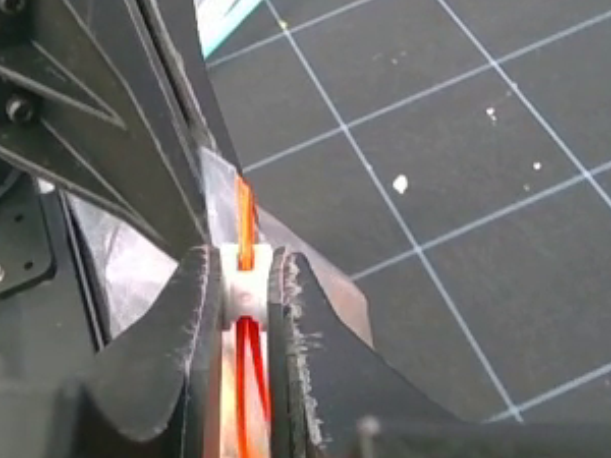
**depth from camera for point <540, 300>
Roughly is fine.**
17 inches, roughly.

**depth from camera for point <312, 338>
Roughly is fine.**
4 inches, roughly.

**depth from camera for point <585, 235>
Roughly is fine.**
18 inches, roughly.

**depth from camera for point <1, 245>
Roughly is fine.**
20 inches, roughly.

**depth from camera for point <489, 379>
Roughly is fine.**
16 inches, roughly.

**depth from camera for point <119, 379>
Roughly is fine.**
3 inches, roughly.

